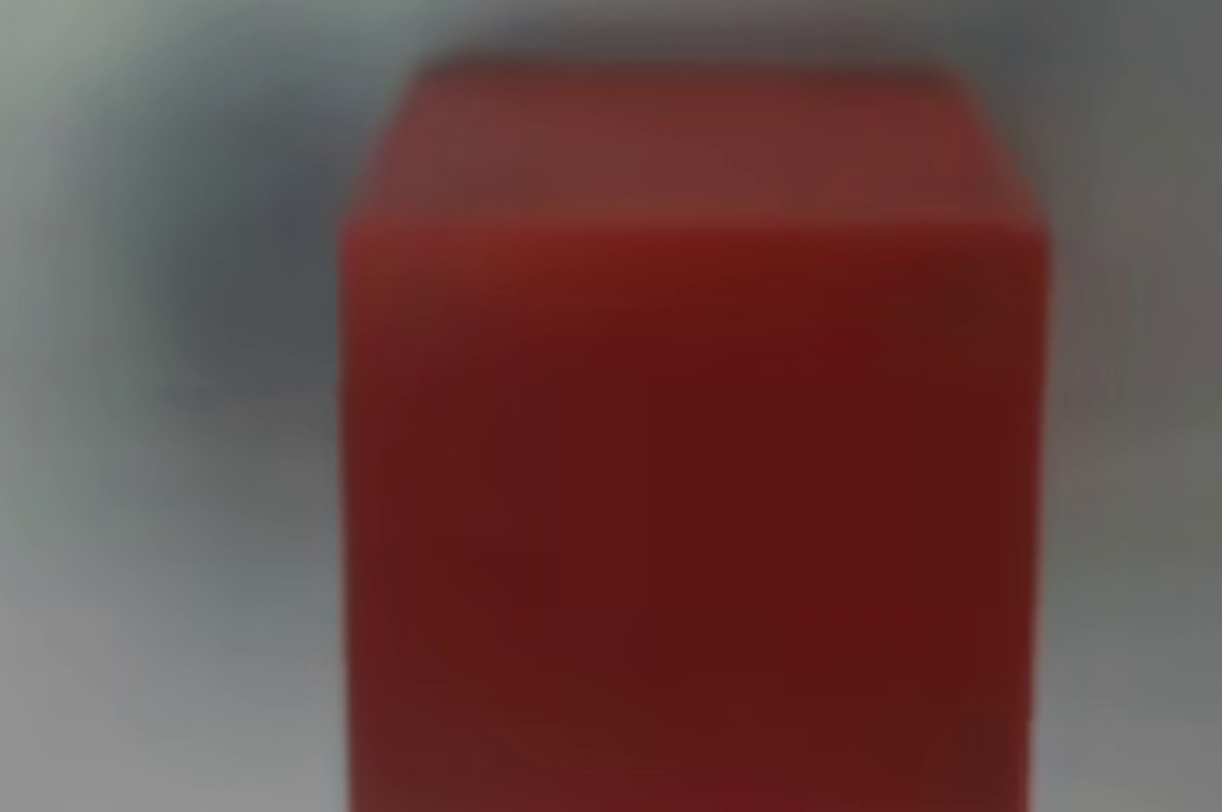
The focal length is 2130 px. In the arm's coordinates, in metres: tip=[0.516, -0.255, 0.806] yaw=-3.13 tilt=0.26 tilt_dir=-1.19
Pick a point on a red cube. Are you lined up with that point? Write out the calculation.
Red cube: at (688, 456)
Going straight down, the gripper lands at: (614, 611)
Gap right in the image: about 0.004 m
Gap up in the image: about 0.009 m
Image right, in the arm's axes = (cos(yaw), sin(yaw)) = (cos(-3.13), sin(-3.13)) = (-1.000, -0.012)
Image up, in the arm's axes = (-sin(yaw), cos(yaw)) = (0.012, -1.000)
Move = gap right * image right + gap up * image up = 0.004 * (-1.000, -0.012) + 0.009 * (0.012, -1.000) = (-0.004, -0.009) m
Target = tip + move = (0.516, -0.255) + (-0.004, -0.009) = (0.512, -0.264) m
Distance to move = sqrt((-0.004)^2 + (-0.009)^2) = 0.010 m
Lined up (within 0.02 m)? 0.010 < 0.02, so yes
